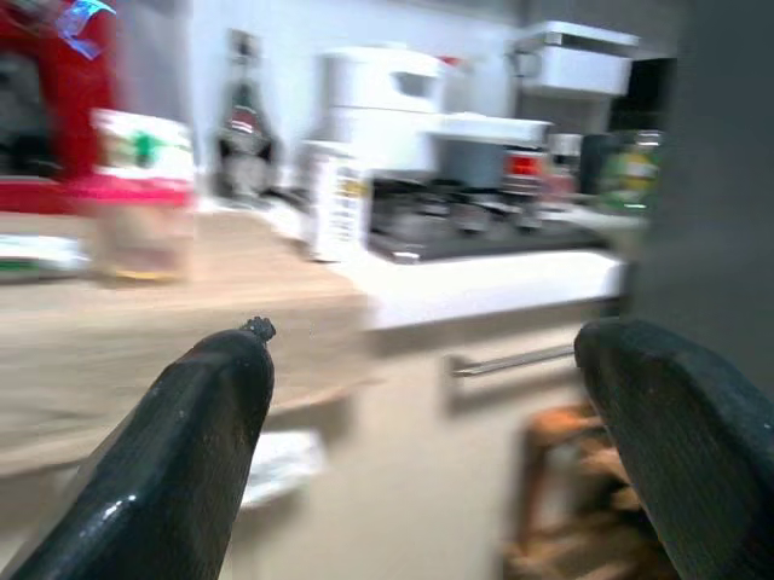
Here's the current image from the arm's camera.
1. I'm curious how long the white appliance at pixel 562,59 is. Use centimetres.
24.2
2. Estimate the camera's range to the white appliance at pixel 562,59. Use centimetres.
92.9
